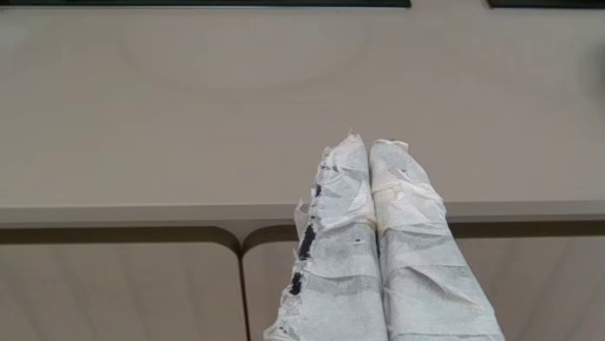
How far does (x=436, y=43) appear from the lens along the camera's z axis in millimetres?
509

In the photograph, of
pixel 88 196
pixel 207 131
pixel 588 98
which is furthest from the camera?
pixel 588 98

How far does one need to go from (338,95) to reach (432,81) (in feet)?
0.27

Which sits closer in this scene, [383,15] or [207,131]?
[207,131]

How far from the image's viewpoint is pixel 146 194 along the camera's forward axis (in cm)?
35.8

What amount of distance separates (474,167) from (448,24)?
7.86 inches

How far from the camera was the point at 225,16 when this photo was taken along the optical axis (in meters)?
0.53

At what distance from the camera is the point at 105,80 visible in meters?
0.45

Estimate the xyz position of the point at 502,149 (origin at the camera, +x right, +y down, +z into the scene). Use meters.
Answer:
(0.145, -0.015, 0.405)

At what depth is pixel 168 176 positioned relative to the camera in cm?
37.2

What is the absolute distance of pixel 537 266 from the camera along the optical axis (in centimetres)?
40.4

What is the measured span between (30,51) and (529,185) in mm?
403

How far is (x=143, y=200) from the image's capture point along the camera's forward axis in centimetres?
35.4

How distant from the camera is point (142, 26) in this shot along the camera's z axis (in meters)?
0.51

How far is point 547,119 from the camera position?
1.432ft

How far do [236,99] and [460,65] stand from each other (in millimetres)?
195

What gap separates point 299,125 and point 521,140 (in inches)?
6.49

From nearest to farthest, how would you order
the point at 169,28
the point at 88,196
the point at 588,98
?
the point at 88,196, the point at 588,98, the point at 169,28

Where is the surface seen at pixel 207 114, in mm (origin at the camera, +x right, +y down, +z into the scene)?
(-69, -41, 423)

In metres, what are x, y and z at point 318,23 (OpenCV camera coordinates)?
(0.015, -0.134, 0.524)

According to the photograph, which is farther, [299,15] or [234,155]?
[299,15]

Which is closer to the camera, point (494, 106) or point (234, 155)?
point (234, 155)

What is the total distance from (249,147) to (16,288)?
182mm
